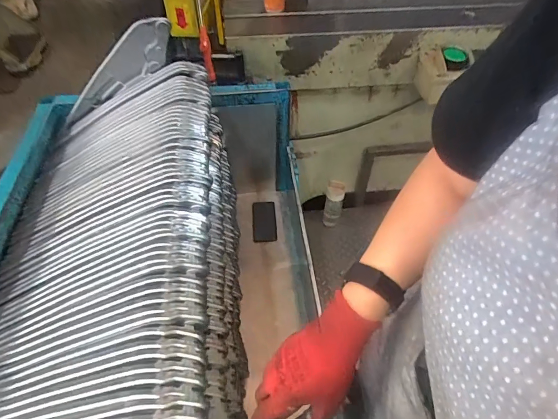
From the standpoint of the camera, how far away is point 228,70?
1.065m

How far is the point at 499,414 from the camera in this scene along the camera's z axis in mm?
184

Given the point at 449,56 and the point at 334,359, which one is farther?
the point at 449,56

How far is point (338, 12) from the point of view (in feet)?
3.693

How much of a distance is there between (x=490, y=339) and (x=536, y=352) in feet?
0.076

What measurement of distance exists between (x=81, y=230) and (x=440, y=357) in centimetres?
61.3

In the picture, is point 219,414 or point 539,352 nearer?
point 539,352

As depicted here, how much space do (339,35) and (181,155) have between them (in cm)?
65.8

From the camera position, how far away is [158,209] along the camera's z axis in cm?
58.5

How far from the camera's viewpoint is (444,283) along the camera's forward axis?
23.3 centimetres

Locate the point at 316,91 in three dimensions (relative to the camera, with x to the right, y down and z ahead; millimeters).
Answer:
(123, -388, 1198)

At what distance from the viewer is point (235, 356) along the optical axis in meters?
0.702

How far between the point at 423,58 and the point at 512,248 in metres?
1.134

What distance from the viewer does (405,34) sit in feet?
3.546

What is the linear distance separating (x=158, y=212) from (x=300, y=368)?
0.340 meters

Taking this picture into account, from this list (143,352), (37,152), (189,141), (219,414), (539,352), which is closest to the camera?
(539,352)

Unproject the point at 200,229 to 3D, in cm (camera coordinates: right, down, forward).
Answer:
(-12.4, 3.1, 57.9)

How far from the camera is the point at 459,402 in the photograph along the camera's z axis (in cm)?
20.8

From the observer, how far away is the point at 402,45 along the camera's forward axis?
3.631 ft

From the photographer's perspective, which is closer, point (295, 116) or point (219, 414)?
point (219, 414)

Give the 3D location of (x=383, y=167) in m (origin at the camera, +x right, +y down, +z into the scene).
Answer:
(0.430, -0.170, 1.497)

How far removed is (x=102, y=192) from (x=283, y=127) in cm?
57.5

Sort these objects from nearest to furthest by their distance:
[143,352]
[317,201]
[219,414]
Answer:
[143,352], [219,414], [317,201]
